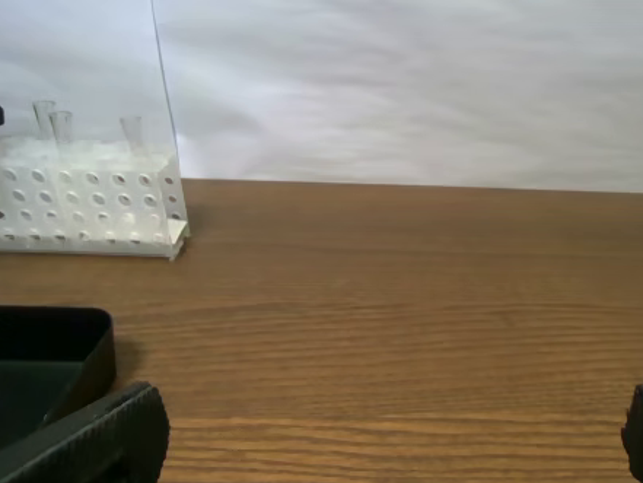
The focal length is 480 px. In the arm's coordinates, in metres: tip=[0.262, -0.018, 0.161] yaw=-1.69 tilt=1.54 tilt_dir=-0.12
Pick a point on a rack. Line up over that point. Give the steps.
Rack: at (69, 205)
Going straight down, the gripper lands: below the image
Gap right in the image ≈ -0.293 m
Gap up in the image ≈ 0.319 m
Image right, in the arm's axes = (cos(yaw), sin(yaw)) = (cos(-1.69), sin(-1.69)) = (-0.119, -0.993)
Image up, in the arm's axes = (-sin(yaw), cos(yaw)) = (0.993, -0.119)
Move = gap right * image right + gap up * image up = -0.293 * (-0.119, -0.993) + 0.319 * (0.993, -0.119) = (0.352, 0.253) m
New position = tip + move = (0.262, -0.018) + (0.352, 0.253) = (0.614, 0.235) m
Length of the move = sqrt(0.352^2 + 0.253^2) = 0.433 m
Already lined up (within 0.02 m)? 0.433 >= 0.02, so no
